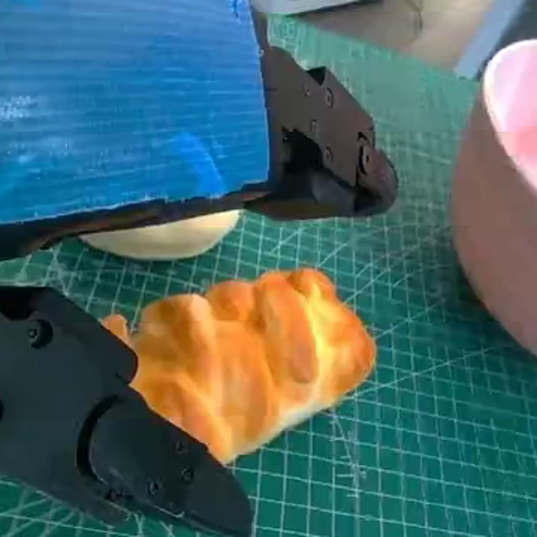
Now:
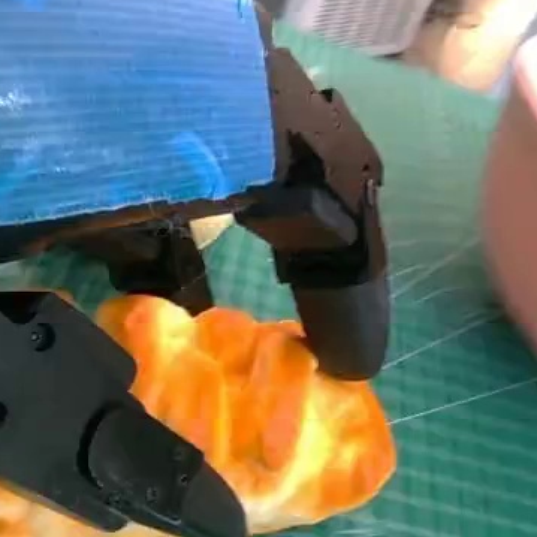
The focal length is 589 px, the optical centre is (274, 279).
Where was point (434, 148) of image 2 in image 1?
[411, 135]
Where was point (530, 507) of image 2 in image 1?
[481, 451]
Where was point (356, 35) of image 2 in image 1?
out of view
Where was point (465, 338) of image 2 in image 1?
[434, 314]
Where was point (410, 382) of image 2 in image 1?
[387, 353]
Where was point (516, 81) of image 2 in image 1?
[476, 101]
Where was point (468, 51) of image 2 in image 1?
out of view
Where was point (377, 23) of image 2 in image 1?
out of view
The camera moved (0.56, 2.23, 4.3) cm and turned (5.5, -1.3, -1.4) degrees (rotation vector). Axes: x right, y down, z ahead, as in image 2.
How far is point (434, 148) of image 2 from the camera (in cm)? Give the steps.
Match in image 1: (411, 135)
Lens distortion: small
Without the rotation = (411, 135) rotated by (-5.5, 1.3, 1.4) degrees = (425, 197)
Parallax in y = 197 - 148 = 49 px
Pixels from centre = 197 - 279 = -82 px
Depth = (focal length * move down - pixels from centre * move ahead) / parallax = (589 * 2.23 - (-82) * 4.3) / 49 = (1313.47 - (-352.6)) / 49 = 1666.07 / 49 = 34.0 cm
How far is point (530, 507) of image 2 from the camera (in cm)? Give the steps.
Match in image 1: (481, 451)
Lens distortion: small
Without the rotation = (481, 451) rotated by (-5.5, 1.3, 1.4) degrees = (498, 522)
Parallax in x = 498 - 530 = -32 px
Pixels from centre = 498 - 274 = 224 px
Depth = (focal length * move right - pixels from centre * move ahead) / parallax = (589 * 0.56 - 224 * 4.3) / (-32) = (329.84 - 963.2) / (-32) = -633.36 / (-32) = 19.8 cm
